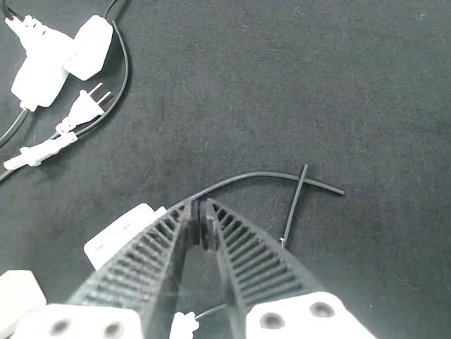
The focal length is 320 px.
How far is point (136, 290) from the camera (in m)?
0.086
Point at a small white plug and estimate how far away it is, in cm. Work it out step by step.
Location: (85, 109)
Endpoints: (74, 102), (92, 119)
Size in pixels = √((92 − 74)² + (119 − 102)²) = 25 px
True size ≈ 2.0 cm
Depth = focal length × true size / size in pixels = 320 × 2.0 / 25 = 25.6 cm
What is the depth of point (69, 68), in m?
0.262
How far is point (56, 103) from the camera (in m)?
0.269
